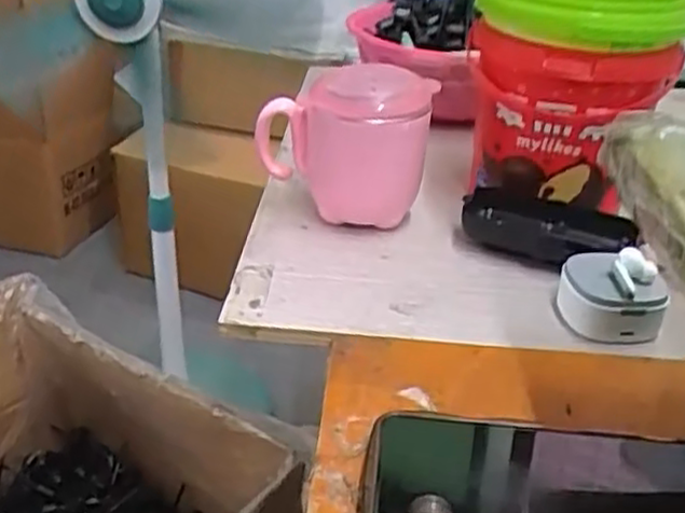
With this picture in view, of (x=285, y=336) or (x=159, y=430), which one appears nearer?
(x=285, y=336)

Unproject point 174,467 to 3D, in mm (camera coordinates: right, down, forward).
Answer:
(-193, 242, 891)

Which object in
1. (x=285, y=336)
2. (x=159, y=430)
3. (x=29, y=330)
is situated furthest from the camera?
(x=29, y=330)

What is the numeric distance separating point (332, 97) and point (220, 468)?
0.459m

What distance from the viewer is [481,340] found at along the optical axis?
42.2cm

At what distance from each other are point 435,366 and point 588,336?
92 millimetres

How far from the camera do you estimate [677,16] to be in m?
0.460

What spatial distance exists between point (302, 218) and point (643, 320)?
22.8 centimetres

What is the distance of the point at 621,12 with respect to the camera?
459mm

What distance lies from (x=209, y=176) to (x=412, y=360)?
4.345ft

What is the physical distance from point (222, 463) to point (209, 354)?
836 mm

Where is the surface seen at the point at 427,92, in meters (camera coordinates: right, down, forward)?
(0.054, -0.104, 0.495)

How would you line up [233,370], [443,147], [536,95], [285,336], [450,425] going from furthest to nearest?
[233,370], [443,147], [536,95], [285,336], [450,425]

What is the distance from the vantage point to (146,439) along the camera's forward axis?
0.909 metres

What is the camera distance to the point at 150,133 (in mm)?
1175

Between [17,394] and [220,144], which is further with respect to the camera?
[220,144]

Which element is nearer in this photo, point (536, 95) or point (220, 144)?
point (536, 95)

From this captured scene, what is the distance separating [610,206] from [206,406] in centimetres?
44.3

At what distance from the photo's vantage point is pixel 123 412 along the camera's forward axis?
90.3 centimetres

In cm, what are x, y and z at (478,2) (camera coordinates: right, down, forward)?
(8.7, -16.4, 50.4)

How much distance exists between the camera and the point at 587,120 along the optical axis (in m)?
0.486

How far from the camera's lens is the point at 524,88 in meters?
0.489

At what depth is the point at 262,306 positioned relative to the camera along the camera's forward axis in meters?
0.442
